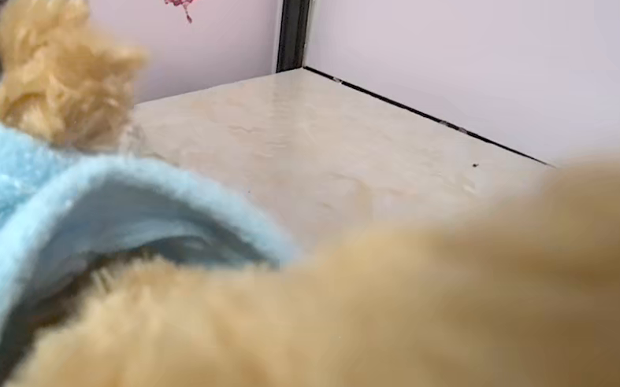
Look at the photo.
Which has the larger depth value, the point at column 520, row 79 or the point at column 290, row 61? the point at column 290, row 61
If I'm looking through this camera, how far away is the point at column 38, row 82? about 3 in
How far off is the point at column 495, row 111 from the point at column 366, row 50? about 8 in
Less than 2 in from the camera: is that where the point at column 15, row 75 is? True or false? false
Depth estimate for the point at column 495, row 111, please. about 28 in
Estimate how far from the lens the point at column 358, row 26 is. about 32 in
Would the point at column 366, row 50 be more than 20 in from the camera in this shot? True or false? true
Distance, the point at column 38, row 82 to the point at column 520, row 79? about 26 in
